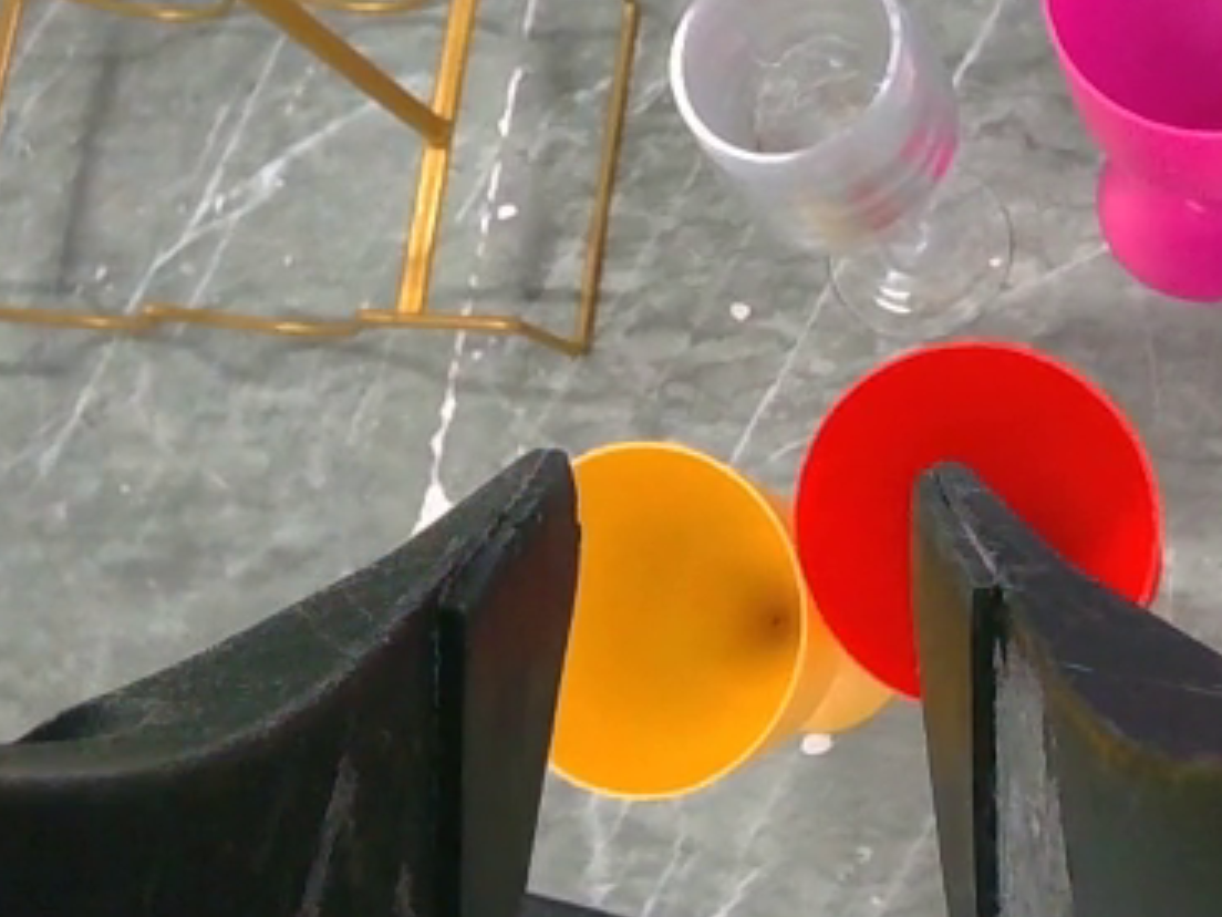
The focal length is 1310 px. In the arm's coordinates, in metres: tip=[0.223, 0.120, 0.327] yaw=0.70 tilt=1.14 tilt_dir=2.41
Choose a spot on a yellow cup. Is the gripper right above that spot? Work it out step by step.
Yellow cup: pixel (705, 659)
Going straight down, the gripper lands at: (1058, 589)
Gap right in the image: about -0.095 m
Gap up in the image: about -0.023 m
Image right, in the arm's axes = (cos(yaw), sin(yaw)) = (cos(0.70), sin(0.70)) = (0.765, 0.644)
Image up, in the arm's axes = (-sin(yaw), cos(yaw)) = (-0.644, 0.765)
Move = gap right * image right + gap up * image up = -0.095 * (0.765, 0.644) + (-0.023) * (-0.644, 0.765) = (-0.058, -0.079) m
Goal = tip + move = (0.223, 0.120) + (-0.058, -0.079) = (0.165, 0.041) m
Distance to move = sqrt((-0.058)^2 + (-0.079)^2) = 0.098 m
Lined up (within 0.02 m)? 0.098 >= 0.02, so no
